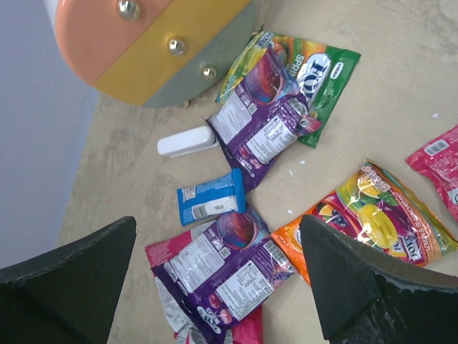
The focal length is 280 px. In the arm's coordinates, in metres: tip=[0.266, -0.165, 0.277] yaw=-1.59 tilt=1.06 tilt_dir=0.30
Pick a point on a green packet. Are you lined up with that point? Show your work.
Green packet: pixel (322, 68)
Going straight down, the gripper lands at: (316, 218)
Error right in the image ≈ 0.021 m
Error up in the image ≈ 0.200 m
Image right, in the arm's axes = (cos(yaw), sin(yaw)) = (cos(-1.59), sin(-1.59)) = (-0.019, -1.000)
Image up, in the arm's axes = (-sin(yaw), cos(yaw)) = (1.000, -0.019)
Move = error right × image right + error up × image up = 0.021 × (-0.019, -1.000) + 0.200 × (1.000, -0.019) = (0.200, -0.025) m
New position = tip + move = (0.266, -0.165) + (0.200, -0.025) = (0.466, -0.190) m
Distance to move = √(0.200² + (-0.025)²) = 0.202 m
Lined up (within 0.02 m)? 0.202 ≥ 0.02, so no
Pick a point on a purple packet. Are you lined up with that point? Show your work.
Purple packet: pixel (225, 274)
Going straight down, the gripper lands at: (316, 218)
Error right in the image ≈ -0.112 m
Error up in the image ≈ -0.074 m
Image right, in the arm's axes = (cos(yaw), sin(yaw)) = (cos(-1.59), sin(-1.59)) = (-0.019, -1.000)
Image up, in the arm's axes = (-sin(yaw), cos(yaw)) = (1.000, -0.019)
Move = error right × image right + error up × image up = -0.112 × (-0.019, -1.000) + (-0.074) × (1.000, -0.019) = (-0.072, 0.113) m
New position = tip + move = (0.266, -0.165) + (-0.072, 0.113) = (0.194, -0.052) m
Distance to move = √((-0.072)² + 0.113²) = 0.134 m
Lined up (within 0.02 m)? 0.134 ≥ 0.02, so no
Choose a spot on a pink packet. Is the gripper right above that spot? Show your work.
Pink packet: pixel (434, 160)
Going straight down, the gripper lands at: (316, 218)
Error right in the image ≈ 0.138 m
Error up in the image ≈ 0.066 m
Image right, in the arm's axes = (cos(yaw), sin(yaw)) = (cos(-1.59), sin(-1.59)) = (-0.019, -1.000)
Image up, in the arm's axes = (-sin(yaw), cos(yaw)) = (1.000, -0.019)
Move = error right × image right + error up × image up = 0.138 × (-0.019, -1.000) + 0.066 × (1.000, -0.019) = (0.063, -0.139) m
New position = tip + move = (0.266, -0.165) + (0.063, -0.139) = (0.329, -0.304) m
Distance to move = √(0.063² + (-0.139)²) = 0.153 m
Lined up (within 0.02 m)? 0.153 ≥ 0.02, so no
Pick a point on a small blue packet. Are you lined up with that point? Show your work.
Small blue packet: pixel (218, 196)
Going straight down, the gripper lands at: (316, 218)
Error right in the image ≈ -0.131 m
Error up in the image ≈ 0.030 m
Image right, in the arm's axes = (cos(yaw), sin(yaw)) = (cos(-1.59), sin(-1.59)) = (-0.019, -1.000)
Image up, in the arm's axes = (-sin(yaw), cos(yaw)) = (1.000, -0.019)
Move = error right × image right + error up × image up = -0.131 × (-0.019, -1.000) + 0.030 × (1.000, -0.019) = (0.032, 0.130) m
New position = tip + move = (0.266, -0.165) + (0.032, 0.130) = (0.298, -0.035) m
Distance to move = √(0.032² + 0.130²) = 0.134 m
Lined up (within 0.02 m)? 0.134 ≥ 0.02, so no
